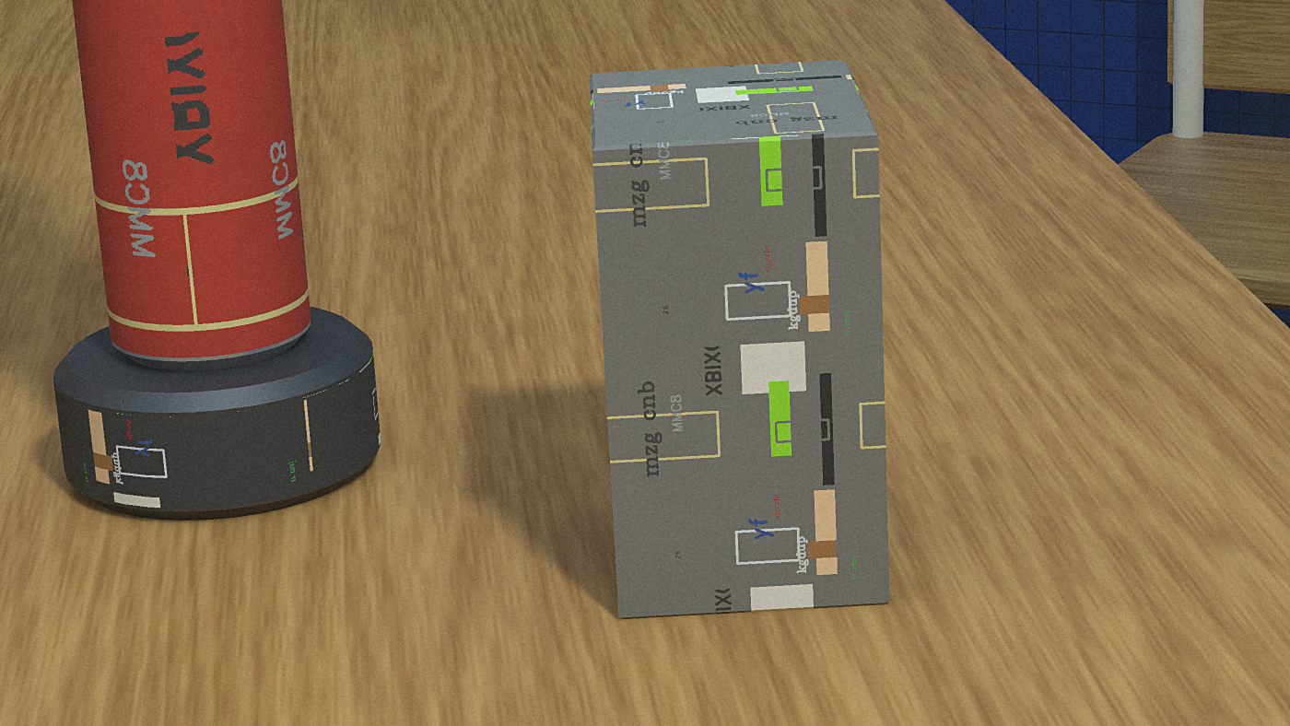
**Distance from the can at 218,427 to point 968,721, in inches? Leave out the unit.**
9

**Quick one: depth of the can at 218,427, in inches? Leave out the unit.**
29

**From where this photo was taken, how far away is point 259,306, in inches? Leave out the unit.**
29

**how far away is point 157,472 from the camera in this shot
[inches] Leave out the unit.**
29

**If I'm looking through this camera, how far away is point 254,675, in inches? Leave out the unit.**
26

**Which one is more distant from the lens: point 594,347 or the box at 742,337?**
point 594,347

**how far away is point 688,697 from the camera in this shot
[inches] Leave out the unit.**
25

